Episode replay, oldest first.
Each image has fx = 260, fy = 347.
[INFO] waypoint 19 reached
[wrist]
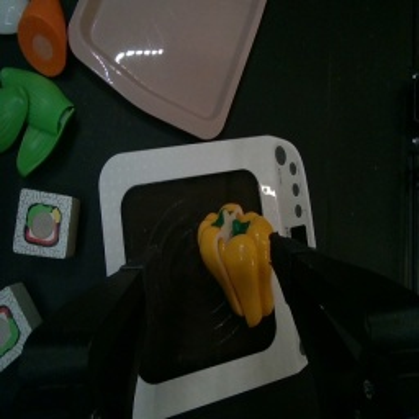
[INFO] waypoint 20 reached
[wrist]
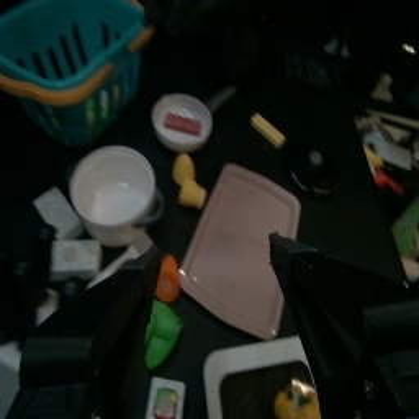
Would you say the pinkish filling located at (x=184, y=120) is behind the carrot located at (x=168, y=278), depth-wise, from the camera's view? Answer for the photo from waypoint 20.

yes

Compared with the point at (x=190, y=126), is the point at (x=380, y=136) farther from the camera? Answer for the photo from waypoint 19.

yes

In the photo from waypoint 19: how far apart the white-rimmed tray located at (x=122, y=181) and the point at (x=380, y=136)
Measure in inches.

The Euclidean distance from the white-rimmed tray located at (x=122, y=181) to the point at (x=380, y=136) measures 10 inches.

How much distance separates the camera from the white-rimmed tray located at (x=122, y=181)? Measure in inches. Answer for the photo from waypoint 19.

The depth of the white-rimmed tray located at (x=122, y=181) is 8 inches.

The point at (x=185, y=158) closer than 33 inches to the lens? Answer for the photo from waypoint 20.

yes

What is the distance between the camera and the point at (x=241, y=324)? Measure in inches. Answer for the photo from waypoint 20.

The image puts the point at (x=241, y=324) at a depth of 13 inches.

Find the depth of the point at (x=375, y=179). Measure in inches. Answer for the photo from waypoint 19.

The distance from the camera to the point at (x=375, y=179) is 10 inches.

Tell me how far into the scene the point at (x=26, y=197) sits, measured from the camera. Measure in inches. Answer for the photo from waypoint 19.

From where the picture was taken, the point at (x=26, y=197) is about 7 inches away.

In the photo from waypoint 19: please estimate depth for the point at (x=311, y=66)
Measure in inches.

The camera's distance to the point at (x=311, y=66) comes out to 10 inches.

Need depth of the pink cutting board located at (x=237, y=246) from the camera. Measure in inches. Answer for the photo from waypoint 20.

The pink cutting board located at (x=237, y=246) appears at a camera distance of 15 inches.

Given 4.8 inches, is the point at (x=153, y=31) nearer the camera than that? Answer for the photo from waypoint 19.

no

